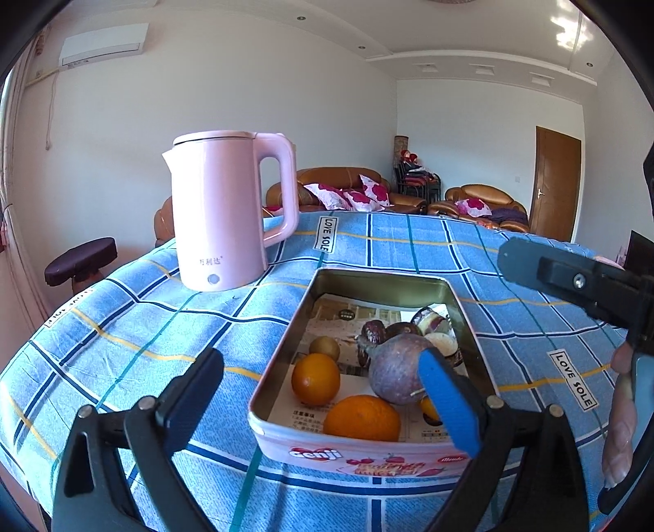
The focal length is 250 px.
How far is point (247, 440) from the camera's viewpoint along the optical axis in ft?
0.445

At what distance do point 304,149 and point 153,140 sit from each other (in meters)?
1.726

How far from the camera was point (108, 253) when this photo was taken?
118.5cm

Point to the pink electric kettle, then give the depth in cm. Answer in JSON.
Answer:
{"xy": [229, 213], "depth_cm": 30.3}

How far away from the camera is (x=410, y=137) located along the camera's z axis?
383.5cm

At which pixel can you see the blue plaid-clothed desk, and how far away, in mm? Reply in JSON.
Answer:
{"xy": [123, 327], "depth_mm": 224}

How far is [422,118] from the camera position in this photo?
3.549m

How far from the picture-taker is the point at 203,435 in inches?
5.19

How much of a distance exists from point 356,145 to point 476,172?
2.074m

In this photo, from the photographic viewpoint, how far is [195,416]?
0.074m

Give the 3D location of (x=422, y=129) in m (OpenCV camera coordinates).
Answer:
(1.834, -2.693, 3.635)

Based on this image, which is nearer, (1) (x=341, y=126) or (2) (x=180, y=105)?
(2) (x=180, y=105)

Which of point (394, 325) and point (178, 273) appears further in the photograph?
point (178, 273)

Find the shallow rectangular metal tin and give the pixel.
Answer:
(464, 311)

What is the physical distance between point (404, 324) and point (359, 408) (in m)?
0.110

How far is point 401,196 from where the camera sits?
3.418 m

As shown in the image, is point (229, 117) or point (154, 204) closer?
point (154, 204)

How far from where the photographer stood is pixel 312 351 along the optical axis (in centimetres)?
20.0

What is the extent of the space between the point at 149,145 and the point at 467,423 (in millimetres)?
2338

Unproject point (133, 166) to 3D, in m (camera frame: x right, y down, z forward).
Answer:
(-1.510, -0.914, 1.445)
